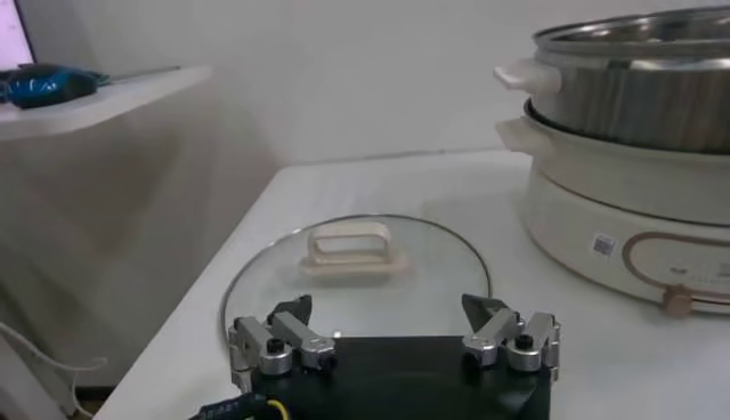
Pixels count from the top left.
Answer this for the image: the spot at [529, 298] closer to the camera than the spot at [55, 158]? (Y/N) Y
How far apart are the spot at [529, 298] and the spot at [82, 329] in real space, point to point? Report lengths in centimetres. 118.7 centimeters
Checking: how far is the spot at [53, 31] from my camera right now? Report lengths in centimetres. 67.9 centimeters
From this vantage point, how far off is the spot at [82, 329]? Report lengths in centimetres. 103.1 centimeters
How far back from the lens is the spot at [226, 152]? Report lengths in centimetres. 75.9 centimeters
